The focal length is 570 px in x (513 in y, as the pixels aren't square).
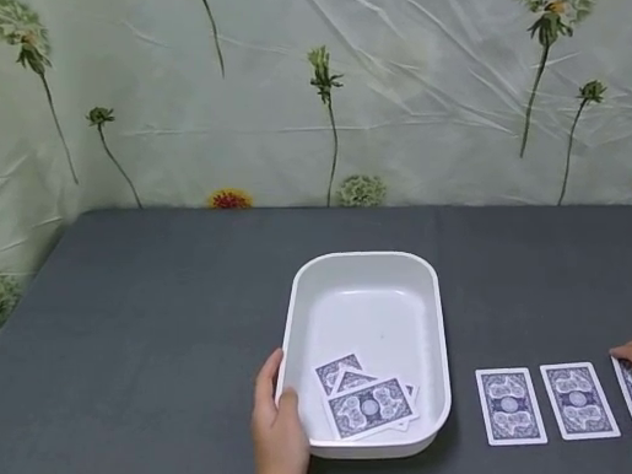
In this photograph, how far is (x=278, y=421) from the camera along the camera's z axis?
0.529 m

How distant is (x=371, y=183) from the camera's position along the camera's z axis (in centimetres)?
81.0

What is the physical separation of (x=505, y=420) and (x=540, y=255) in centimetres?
24.2

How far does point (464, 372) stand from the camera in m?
0.632

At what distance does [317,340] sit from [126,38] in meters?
0.449

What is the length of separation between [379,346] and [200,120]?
0.395m

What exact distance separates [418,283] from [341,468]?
0.226 m

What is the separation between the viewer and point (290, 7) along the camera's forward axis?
626 mm

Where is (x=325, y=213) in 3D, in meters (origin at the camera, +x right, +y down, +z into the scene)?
(0.014, -0.038, 0.844)

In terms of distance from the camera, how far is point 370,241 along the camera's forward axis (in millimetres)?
790

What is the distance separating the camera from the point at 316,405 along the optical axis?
24.50 inches

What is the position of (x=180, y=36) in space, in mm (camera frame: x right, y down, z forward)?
(-158, -261, 668)

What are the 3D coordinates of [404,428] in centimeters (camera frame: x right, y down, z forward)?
(9.0, 21.0, 59.3)

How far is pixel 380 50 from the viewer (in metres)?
0.654

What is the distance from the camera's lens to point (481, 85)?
671mm

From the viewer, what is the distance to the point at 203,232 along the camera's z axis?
2.776 feet
